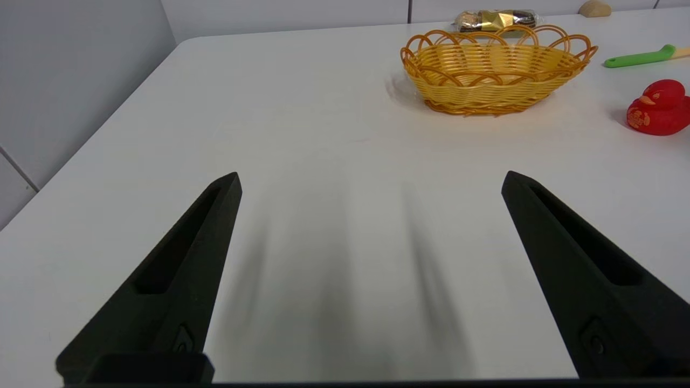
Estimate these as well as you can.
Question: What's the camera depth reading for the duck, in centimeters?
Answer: Roughly 29 centimetres from the viewpoint.

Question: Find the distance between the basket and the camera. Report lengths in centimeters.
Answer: 31 centimetres or so.

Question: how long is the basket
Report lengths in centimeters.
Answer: It comes to about 16 centimetres.

